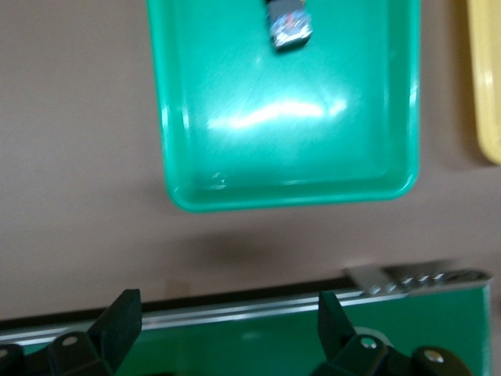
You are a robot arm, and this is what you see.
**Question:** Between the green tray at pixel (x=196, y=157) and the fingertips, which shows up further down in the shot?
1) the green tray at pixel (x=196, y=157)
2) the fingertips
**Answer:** 2)

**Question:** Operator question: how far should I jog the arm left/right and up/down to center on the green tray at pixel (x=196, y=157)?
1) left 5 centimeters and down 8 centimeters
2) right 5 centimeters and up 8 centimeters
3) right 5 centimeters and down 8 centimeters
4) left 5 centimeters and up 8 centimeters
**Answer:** 4)

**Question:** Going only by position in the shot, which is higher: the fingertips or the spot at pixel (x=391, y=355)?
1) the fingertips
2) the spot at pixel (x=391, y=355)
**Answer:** 1)

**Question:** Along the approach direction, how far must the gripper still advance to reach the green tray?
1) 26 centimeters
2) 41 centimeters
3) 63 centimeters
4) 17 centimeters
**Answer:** 4)

